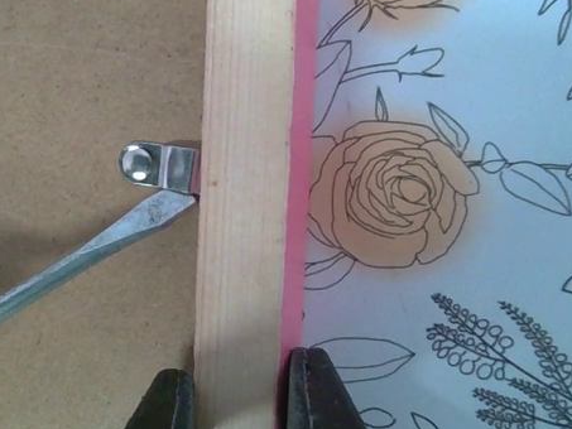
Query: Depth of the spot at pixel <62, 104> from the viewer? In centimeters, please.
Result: Roughly 10.0 cm from the viewpoint.
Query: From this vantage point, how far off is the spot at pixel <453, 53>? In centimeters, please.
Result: It's 9.6 cm away.
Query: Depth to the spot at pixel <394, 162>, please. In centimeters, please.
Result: Estimated at 9.8 cm.
